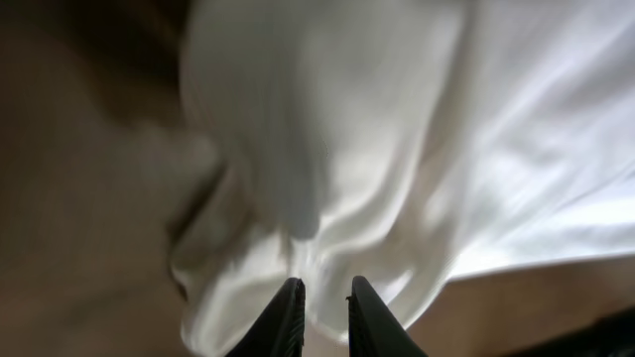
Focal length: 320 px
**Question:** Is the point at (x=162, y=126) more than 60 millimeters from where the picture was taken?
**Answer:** yes

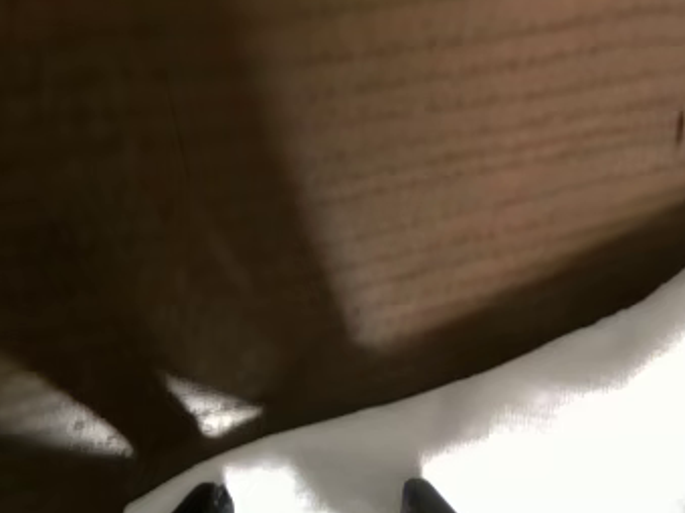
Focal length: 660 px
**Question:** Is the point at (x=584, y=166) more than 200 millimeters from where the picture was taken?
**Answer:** no

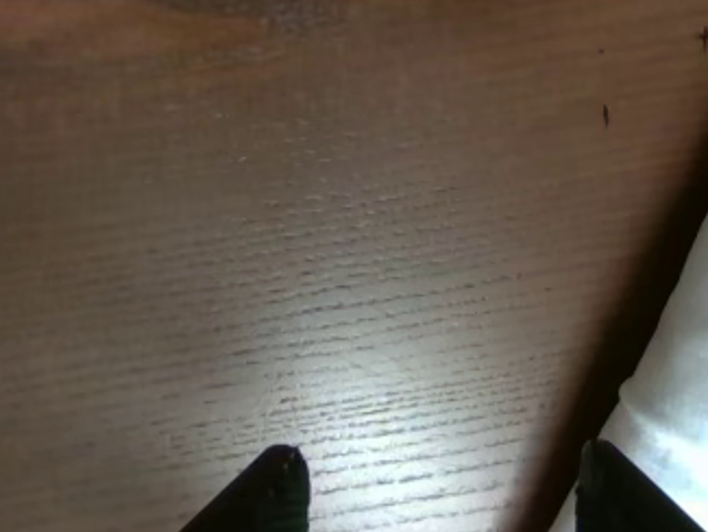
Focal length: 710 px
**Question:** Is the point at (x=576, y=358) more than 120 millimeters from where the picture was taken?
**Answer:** yes

